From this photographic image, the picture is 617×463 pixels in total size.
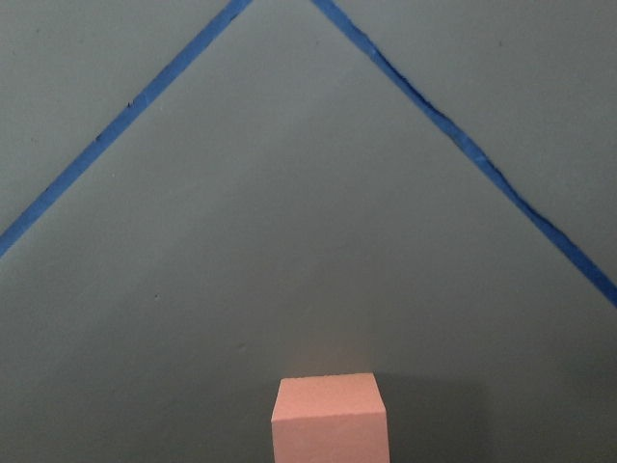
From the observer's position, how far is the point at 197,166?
288mm

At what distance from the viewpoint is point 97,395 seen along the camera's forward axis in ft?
0.96

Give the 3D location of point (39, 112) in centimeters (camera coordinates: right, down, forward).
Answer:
(-17.4, -7.9, 28.8)

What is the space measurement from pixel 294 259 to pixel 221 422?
4.59 inches

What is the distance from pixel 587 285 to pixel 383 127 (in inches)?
6.45

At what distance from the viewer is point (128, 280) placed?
0.953 feet

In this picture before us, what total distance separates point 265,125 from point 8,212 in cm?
17.7

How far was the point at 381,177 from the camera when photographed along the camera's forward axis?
28.5 cm

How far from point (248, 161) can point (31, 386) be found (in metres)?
0.20

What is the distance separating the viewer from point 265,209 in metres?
0.29

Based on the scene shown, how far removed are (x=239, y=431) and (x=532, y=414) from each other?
0.19 metres

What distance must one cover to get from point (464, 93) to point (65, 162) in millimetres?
259

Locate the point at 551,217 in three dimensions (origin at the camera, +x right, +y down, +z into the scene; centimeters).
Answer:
(15.4, -1.1, 28.4)

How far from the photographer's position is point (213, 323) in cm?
29.0

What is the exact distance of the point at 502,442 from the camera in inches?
11.30

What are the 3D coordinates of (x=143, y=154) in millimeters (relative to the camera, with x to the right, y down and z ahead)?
(-107, -51, 289)

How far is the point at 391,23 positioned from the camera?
0.933 ft

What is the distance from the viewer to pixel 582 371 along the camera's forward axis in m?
0.29
